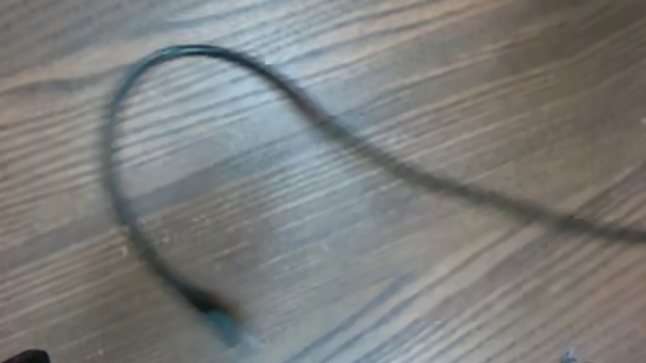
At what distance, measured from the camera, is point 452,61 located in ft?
0.910

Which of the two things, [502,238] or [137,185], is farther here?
[502,238]

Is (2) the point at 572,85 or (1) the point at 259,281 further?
(2) the point at 572,85

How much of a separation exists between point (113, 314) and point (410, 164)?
167mm

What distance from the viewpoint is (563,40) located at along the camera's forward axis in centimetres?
28.8

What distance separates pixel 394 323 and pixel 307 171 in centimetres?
9.3

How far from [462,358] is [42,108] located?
248 mm

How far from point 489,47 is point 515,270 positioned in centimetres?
12.2

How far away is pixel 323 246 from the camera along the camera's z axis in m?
0.268

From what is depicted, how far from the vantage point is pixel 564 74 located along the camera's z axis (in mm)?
289

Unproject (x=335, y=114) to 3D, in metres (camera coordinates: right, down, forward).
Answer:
(0.006, -0.034, 0.267)

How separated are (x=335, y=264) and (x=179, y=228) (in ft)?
0.264

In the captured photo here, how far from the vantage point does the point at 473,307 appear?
28.3cm

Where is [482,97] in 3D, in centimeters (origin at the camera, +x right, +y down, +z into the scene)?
(8.5, -4.5, 28.1)

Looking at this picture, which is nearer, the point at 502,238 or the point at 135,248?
the point at 135,248

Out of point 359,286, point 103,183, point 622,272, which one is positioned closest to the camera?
point 103,183

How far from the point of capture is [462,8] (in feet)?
0.911

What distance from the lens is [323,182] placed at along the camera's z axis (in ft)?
0.877

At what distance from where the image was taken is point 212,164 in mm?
258

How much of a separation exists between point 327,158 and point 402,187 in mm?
43

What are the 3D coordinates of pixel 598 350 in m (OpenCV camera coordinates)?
(0.158, 0.097, 0.296)

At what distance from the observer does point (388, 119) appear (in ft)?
0.893

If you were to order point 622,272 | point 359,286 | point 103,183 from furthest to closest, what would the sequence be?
1. point 622,272
2. point 359,286
3. point 103,183
